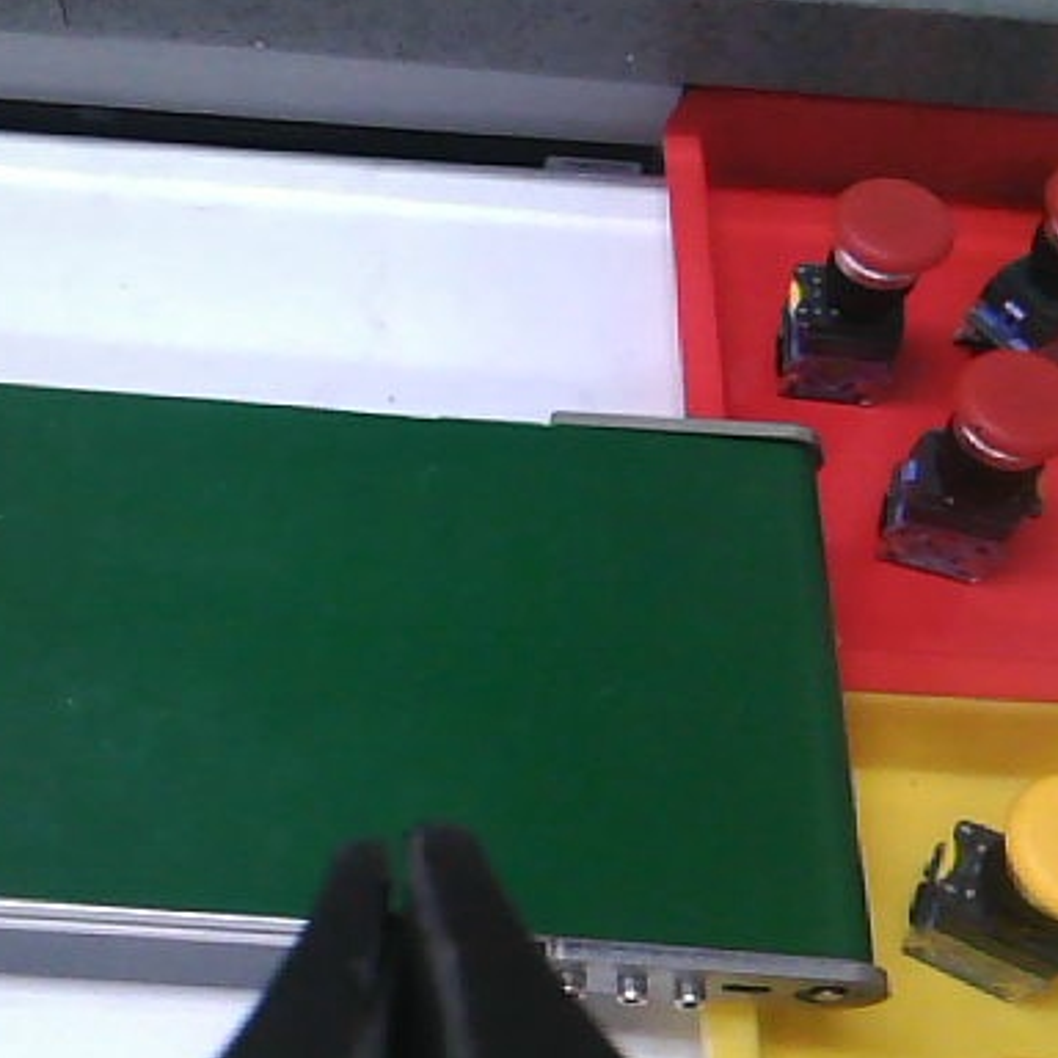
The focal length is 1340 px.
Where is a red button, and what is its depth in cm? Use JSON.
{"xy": [894, 230], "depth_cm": 42.0}
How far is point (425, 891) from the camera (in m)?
0.101
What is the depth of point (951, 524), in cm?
42.2
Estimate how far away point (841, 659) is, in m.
0.396
